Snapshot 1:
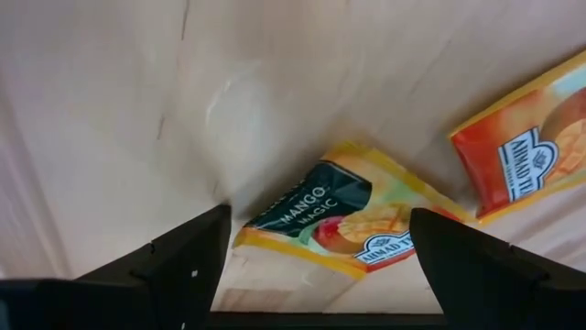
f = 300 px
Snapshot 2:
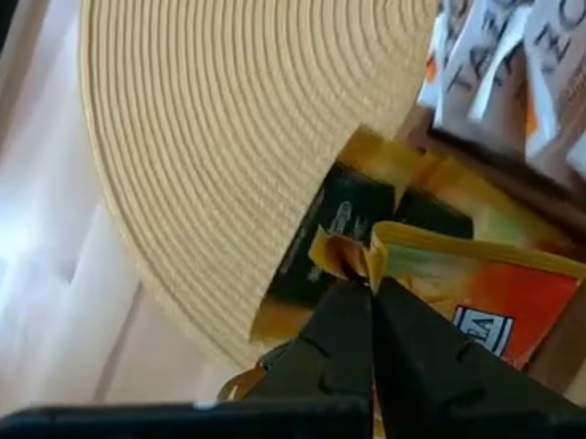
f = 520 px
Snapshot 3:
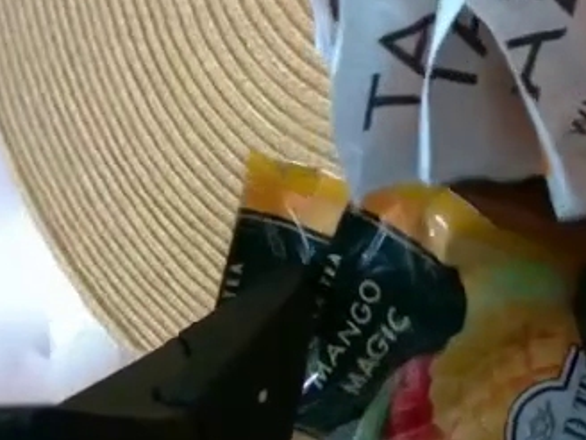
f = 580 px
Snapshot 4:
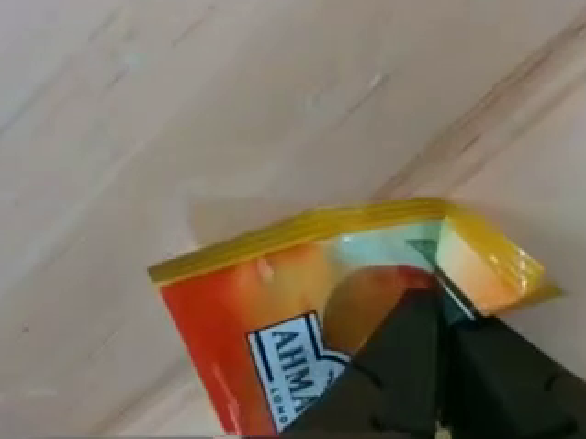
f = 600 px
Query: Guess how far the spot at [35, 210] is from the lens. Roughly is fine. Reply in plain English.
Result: Roughly 3 inches.
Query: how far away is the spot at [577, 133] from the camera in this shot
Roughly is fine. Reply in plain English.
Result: Around 2 inches.
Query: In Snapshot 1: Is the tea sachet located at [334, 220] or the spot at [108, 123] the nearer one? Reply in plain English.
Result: That would be the spot at [108, 123].
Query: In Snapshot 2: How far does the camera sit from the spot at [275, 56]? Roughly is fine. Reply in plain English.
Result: It's about 9 inches away.
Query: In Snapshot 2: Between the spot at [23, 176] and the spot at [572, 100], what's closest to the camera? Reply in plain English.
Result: Should be the spot at [572, 100].
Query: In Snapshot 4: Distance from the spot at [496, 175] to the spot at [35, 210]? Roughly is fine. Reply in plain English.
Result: It's about 2 inches.
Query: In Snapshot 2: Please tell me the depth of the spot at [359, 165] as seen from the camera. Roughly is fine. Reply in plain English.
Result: Roughly 6 inches from the viewpoint.
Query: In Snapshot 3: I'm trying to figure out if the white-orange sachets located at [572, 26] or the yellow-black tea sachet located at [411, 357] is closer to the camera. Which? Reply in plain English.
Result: Pretty sure it's the white-orange sachets.
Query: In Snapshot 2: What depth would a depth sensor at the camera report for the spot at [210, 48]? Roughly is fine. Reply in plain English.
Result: Roughly 10 inches from the viewpoint.
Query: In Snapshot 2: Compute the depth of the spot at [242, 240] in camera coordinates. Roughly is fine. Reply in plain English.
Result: It's roughly 10 inches from the lens.
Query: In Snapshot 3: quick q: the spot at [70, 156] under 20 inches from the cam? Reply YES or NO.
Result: YES
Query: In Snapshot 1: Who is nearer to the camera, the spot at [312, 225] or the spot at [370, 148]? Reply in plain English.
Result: The spot at [370, 148] is nearer the lens.
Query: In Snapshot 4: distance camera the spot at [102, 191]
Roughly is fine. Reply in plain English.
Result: Estimated at 3 inches.
